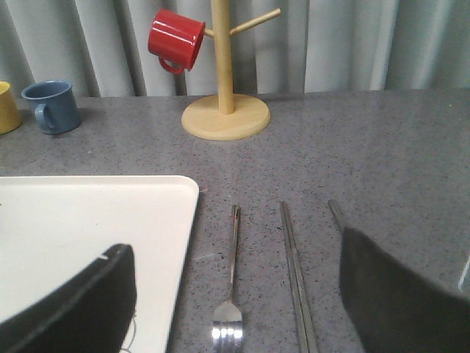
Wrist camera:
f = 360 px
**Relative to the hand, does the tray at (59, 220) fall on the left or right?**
left

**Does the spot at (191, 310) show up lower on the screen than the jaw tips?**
yes

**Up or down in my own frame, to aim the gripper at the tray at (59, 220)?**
down

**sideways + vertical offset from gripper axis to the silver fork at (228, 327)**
left 0.8 cm / down 15.8 cm

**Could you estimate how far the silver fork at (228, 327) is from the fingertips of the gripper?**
approx. 20.9 cm

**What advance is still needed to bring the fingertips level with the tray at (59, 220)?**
approx. 27.0 cm

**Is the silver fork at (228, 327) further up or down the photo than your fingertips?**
down

